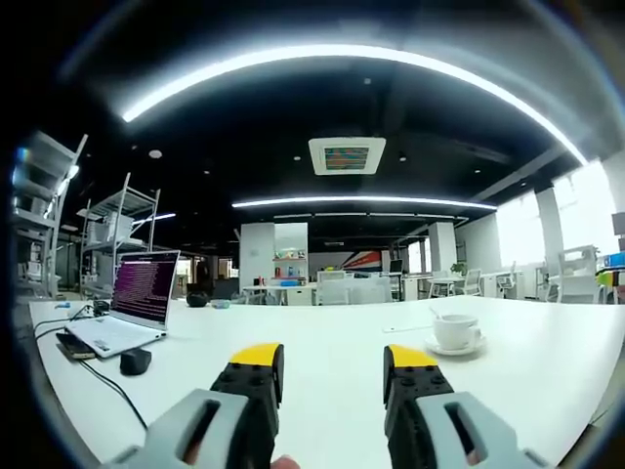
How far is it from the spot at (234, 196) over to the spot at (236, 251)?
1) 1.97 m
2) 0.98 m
1
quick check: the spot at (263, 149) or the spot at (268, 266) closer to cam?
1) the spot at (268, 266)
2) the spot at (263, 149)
2
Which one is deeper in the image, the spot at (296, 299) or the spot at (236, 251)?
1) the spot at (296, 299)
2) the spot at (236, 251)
2
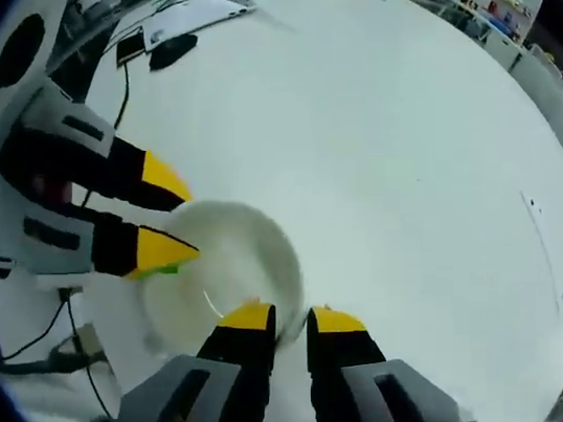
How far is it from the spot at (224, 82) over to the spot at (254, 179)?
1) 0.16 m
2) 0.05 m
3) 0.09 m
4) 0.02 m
1
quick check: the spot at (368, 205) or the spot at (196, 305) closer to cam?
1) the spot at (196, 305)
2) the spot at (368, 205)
1
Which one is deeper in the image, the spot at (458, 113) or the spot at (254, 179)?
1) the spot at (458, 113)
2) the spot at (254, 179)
1
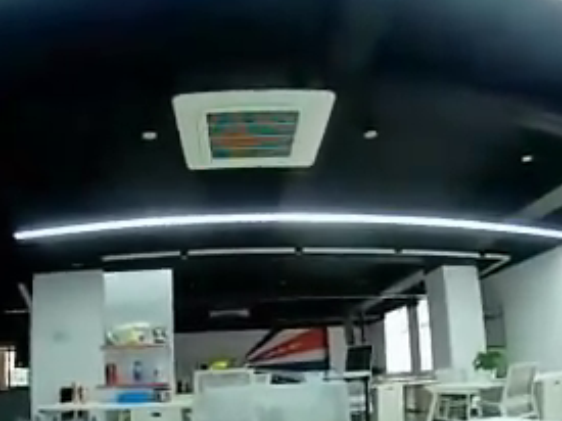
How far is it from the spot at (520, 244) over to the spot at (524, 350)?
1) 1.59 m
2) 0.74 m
1
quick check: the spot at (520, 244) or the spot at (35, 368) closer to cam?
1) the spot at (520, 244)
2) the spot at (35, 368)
2
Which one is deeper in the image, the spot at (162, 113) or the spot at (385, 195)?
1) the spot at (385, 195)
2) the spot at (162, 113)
1
